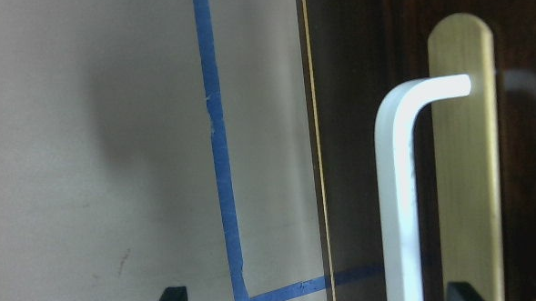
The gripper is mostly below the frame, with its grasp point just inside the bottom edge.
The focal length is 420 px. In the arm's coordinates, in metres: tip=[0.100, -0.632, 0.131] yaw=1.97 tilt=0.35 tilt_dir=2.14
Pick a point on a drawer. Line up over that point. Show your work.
Drawer: at (361, 59)
Where the gripper would land: (235, 219)
Gap right in the image: about 0.048 m
Gap up in the image: about 0.097 m
Image right, in the arm's axes = (cos(yaw), sin(yaw)) = (cos(1.97), sin(1.97)) = (-0.389, 0.921)
Image up, in the arm's axes = (-sin(yaw), cos(yaw)) = (-0.921, -0.389)
Move = gap right * image right + gap up * image up = 0.048 * (-0.389, 0.921) + 0.097 * (-0.921, -0.389) = (-0.108, 0.006) m
New position = tip + move = (0.100, -0.632) + (-0.108, 0.006) = (-0.008, -0.626) m
Length of the move = sqrt((-0.108)^2 + 0.006^2) = 0.108 m
Lined up before moving (within 0.02 m)? 0.108 >= 0.02, so no
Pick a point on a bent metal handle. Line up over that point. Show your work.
Bent metal handle: at (399, 241)
Where the gripper would land: (235, 219)
Gap right in the image: about 0.021 m
Gap up in the image: about 0.025 m, ignoring height (the point only appears below the landing spot because of the viewpoint)
Image right, in the arm's axes = (cos(yaw), sin(yaw)) = (cos(1.97), sin(1.97)) = (-0.389, 0.921)
Image up, in the arm's axes = (-sin(yaw), cos(yaw)) = (-0.921, -0.389)
Move = gap right * image right + gap up * image up = 0.021 * (-0.389, 0.921) + 0.025 * (-0.921, -0.389) = (-0.031, 0.010) m
New position = tip + move = (0.100, -0.632) + (-0.031, 0.010) = (0.069, -0.622) m
Length of the move = sqrt((-0.031)^2 + 0.010^2) = 0.033 m
Lined up before moving (within 0.02 m)? 0.033 >= 0.02, so no
